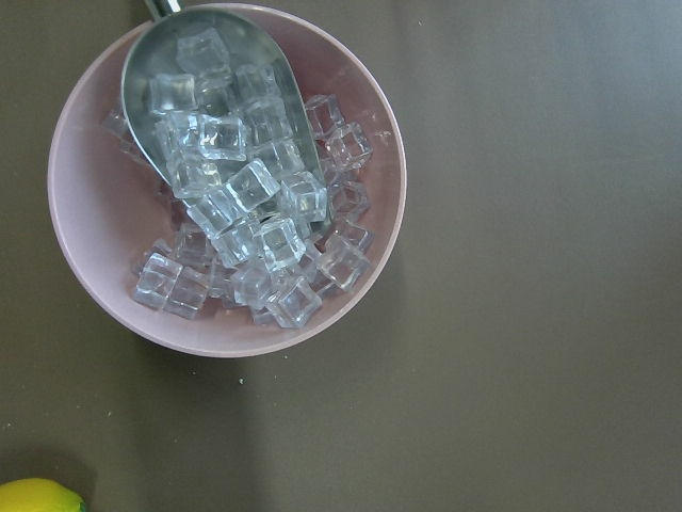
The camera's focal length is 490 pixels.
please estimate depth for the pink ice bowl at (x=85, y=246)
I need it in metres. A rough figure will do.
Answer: Roughly 0.28 metres
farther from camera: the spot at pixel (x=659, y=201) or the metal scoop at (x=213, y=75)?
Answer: The spot at pixel (x=659, y=201)
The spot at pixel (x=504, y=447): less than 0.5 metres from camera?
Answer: Yes
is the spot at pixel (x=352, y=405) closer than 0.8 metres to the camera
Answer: Yes
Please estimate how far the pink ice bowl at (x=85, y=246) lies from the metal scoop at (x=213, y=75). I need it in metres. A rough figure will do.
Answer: Roughly 0.12 metres
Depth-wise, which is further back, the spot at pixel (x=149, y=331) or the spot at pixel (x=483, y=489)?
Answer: The spot at pixel (x=483, y=489)
